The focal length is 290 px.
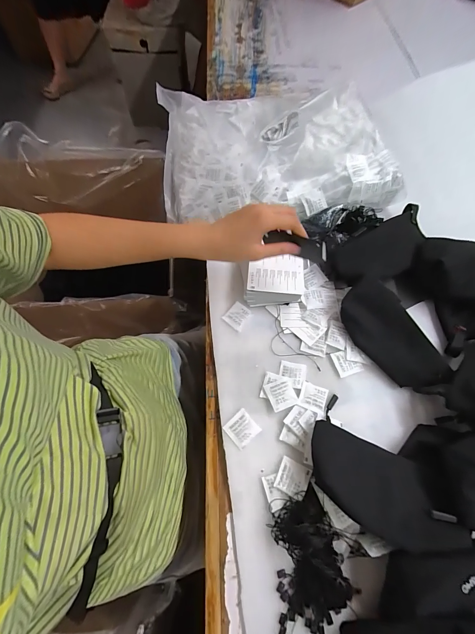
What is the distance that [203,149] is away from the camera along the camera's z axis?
0.54m

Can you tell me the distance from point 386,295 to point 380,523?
11.97 inches

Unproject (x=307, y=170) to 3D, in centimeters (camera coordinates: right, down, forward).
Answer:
(13.0, -27.3, 53.5)

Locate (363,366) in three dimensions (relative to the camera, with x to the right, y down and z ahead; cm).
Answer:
(19.9, 7.7, 45.2)

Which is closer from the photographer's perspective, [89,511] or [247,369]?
[89,511]

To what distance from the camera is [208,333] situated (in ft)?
1.56

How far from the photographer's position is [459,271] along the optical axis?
466mm

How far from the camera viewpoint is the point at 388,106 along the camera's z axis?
0.77 meters

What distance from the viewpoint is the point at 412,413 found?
0.43 meters

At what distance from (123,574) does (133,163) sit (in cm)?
96.8

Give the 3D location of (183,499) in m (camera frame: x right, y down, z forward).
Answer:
(-0.078, 0.266, 0.417)

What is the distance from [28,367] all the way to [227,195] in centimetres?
40.9

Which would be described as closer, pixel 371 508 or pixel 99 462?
pixel 99 462

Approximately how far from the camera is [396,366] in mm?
445

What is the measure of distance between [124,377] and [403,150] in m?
0.95

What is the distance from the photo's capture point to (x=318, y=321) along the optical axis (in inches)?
18.67

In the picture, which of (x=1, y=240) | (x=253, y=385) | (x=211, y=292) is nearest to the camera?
(x=1, y=240)

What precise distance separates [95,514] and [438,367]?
1.574 feet

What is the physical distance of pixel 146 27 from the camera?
1.66 m

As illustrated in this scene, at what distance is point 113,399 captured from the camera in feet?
1.15

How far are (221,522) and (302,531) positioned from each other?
10.1cm

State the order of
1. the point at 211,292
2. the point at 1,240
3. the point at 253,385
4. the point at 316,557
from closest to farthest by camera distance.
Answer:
the point at 1,240 → the point at 316,557 → the point at 253,385 → the point at 211,292

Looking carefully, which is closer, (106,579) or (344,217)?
(106,579)
